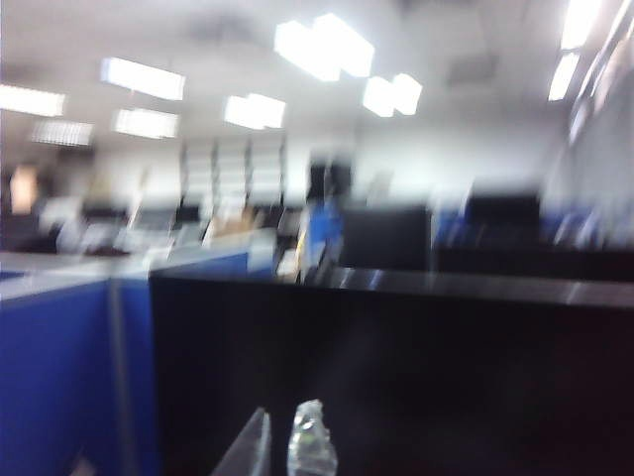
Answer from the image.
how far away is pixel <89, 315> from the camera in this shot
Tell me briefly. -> Looks like 81.7 centimeters.
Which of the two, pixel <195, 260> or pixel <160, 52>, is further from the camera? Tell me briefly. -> Pixel <160, 52> is the more distant one.
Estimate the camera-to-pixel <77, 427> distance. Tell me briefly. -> Roughly 79.4 centimeters.
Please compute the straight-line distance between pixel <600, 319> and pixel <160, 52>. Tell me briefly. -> Around 390.0 centimeters, point to point.
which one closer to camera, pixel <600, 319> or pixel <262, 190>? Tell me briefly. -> Pixel <600, 319> is nearer the lens.
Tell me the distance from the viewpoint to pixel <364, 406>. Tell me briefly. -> 51.0 centimeters or so.
